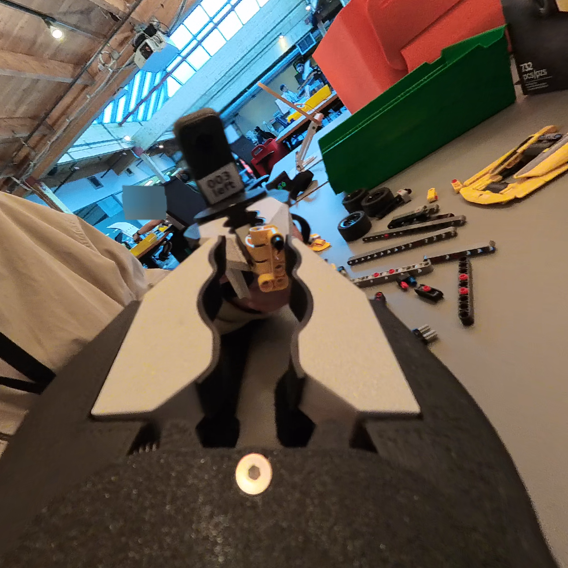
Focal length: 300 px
point (521,258) z-depth: 0.240 metres
closest between point (143,249) and point (505,422): Point (505,422)
depth reading for point (25,264): 0.310 metres
which nearer point (538,208) or point (352,266): Point (538,208)
distance from point (143,249) to point (352,266): 3.195 metres
measured depth of point (518,171): 0.299 metres
point-to-point distance point (518,171)–point (538,208): 0.054 metres
